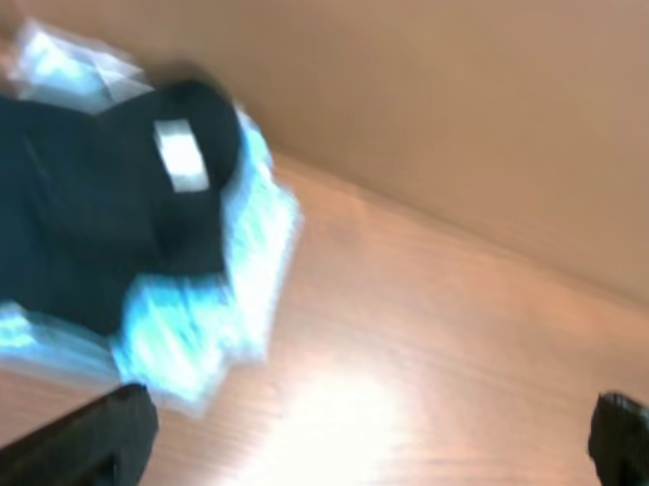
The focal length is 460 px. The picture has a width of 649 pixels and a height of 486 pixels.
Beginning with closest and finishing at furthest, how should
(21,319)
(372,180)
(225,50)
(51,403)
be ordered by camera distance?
1. (21,319)
2. (51,403)
3. (225,50)
4. (372,180)

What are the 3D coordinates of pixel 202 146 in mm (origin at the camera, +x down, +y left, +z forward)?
(-75, 93, 369)

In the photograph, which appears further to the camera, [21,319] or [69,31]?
[69,31]

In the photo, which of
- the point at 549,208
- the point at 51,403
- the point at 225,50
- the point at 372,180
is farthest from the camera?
the point at 372,180

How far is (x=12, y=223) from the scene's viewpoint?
33.9 cm

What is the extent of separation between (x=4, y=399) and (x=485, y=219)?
0.512 m

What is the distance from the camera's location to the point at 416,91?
41.7 centimetres

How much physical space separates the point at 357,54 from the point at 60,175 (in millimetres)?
252

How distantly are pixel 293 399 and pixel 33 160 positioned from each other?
298 mm

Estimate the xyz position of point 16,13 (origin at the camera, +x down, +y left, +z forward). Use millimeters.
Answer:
(-240, 319, 516)

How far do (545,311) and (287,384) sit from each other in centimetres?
34.4

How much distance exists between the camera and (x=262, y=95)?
494 millimetres

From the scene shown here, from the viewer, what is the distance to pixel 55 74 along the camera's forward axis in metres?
0.414

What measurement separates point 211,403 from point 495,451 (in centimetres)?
30.8

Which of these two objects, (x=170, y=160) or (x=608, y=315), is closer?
(x=170, y=160)

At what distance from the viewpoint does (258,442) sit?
43.9cm

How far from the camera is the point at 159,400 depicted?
43.4 centimetres

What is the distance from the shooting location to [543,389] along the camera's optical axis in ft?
1.733

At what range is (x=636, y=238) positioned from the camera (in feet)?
1.616

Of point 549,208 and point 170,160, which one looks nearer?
point 170,160

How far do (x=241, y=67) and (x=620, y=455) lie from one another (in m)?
0.464

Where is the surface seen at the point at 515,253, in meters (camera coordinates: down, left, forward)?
(0.014, -0.257, 0.593)

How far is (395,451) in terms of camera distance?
46.3 centimetres
